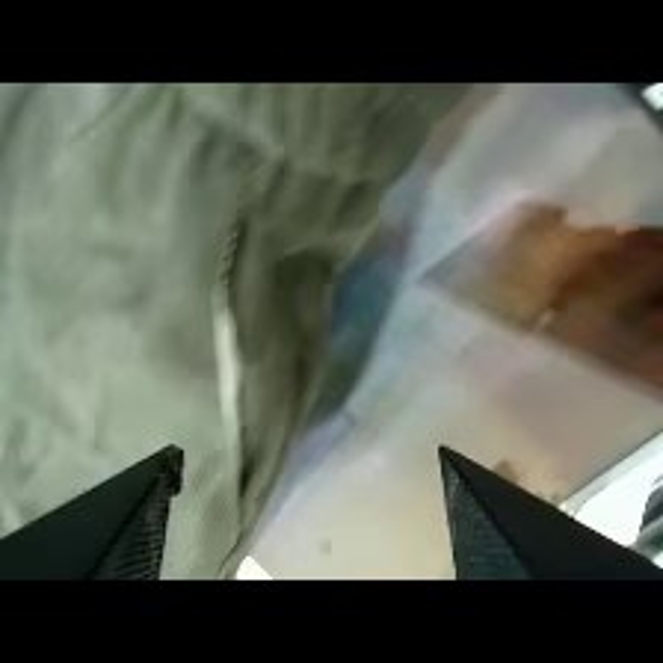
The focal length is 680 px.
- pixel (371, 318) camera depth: 245 mm
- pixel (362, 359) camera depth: 252 mm
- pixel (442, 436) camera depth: 248 mm
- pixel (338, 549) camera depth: 290 mm
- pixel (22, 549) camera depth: 110 mm
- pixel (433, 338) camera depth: 236 mm
